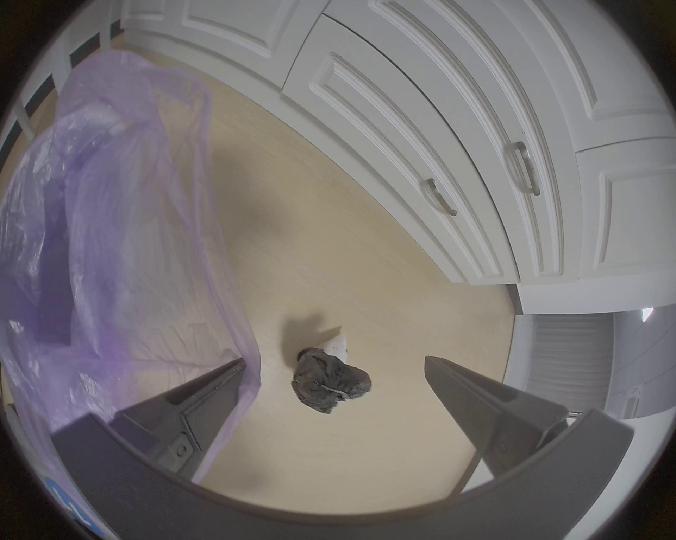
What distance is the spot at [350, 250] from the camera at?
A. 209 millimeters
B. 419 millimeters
B. 419 millimeters
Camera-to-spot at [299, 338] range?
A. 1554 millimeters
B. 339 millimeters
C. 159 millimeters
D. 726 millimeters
B. 339 millimeters
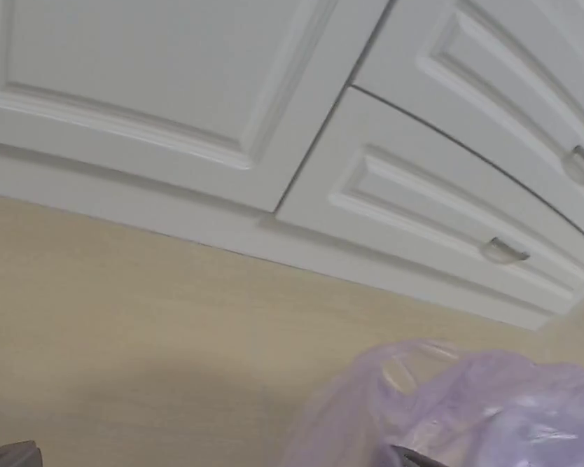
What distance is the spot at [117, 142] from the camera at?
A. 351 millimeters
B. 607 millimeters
A. 351 millimeters
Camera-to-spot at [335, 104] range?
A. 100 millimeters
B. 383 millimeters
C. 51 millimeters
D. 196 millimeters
B. 383 millimeters
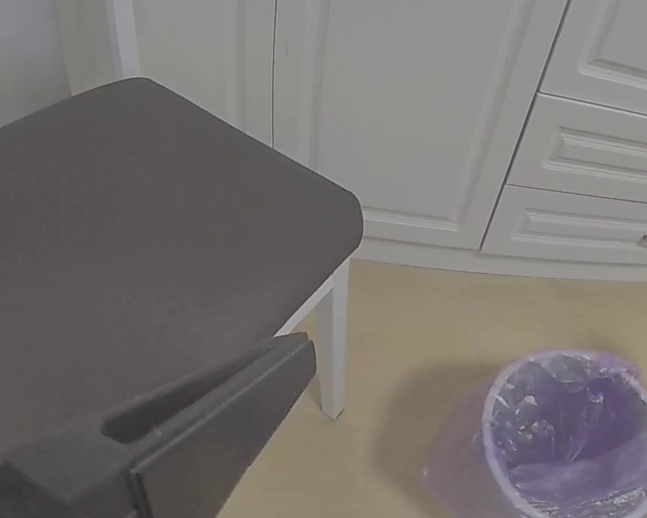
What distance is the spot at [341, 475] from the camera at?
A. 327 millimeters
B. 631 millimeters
B. 631 millimeters
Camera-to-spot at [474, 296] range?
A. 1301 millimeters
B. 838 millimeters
B. 838 millimeters
